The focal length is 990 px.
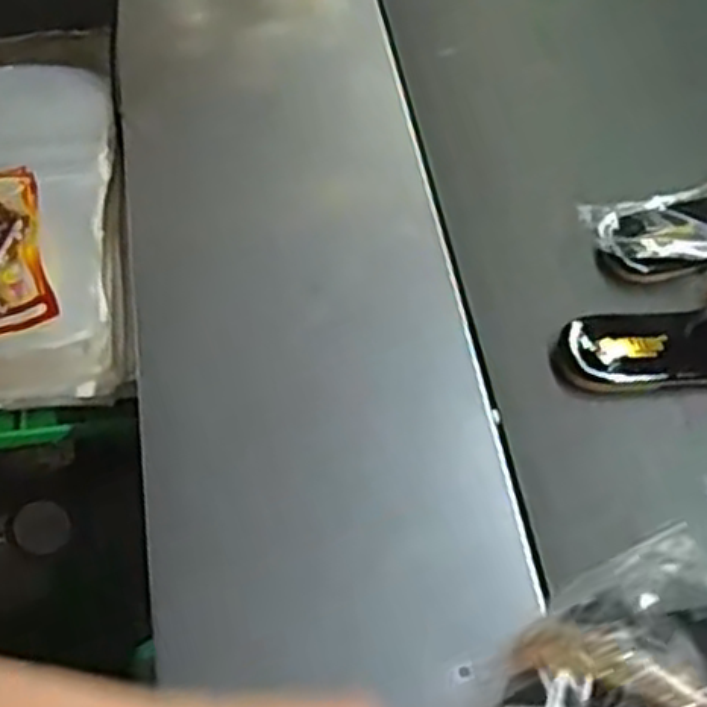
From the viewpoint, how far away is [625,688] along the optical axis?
32.9 centimetres

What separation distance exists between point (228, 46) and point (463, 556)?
1.901ft

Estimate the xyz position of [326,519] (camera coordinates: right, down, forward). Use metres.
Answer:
(-0.018, 0.111, 0.676)

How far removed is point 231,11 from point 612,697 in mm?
798

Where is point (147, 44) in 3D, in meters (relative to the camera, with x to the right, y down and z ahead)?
(-0.203, -0.304, 0.952)

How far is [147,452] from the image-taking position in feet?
2.376

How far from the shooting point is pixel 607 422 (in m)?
0.715

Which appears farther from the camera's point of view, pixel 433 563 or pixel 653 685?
pixel 433 563

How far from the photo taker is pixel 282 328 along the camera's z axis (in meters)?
0.789

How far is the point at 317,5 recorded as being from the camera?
96.3 cm

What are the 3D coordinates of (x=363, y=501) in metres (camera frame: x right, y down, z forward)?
(0.006, 0.099, 0.680)

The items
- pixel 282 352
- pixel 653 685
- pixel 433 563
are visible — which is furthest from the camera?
pixel 282 352

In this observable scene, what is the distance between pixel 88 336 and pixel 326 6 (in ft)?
1.457

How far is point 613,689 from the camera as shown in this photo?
12.97 inches

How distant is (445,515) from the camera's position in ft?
2.172

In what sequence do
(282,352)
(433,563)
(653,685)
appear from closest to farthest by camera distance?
(653,685) < (433,563) < (282,352)

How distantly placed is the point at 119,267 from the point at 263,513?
238 mm

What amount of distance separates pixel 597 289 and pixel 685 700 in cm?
47.6

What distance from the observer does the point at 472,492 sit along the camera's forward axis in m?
0.669

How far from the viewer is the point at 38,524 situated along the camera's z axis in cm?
108.4

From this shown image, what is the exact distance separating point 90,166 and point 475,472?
1.335ft

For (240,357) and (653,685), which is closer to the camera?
(653,685)
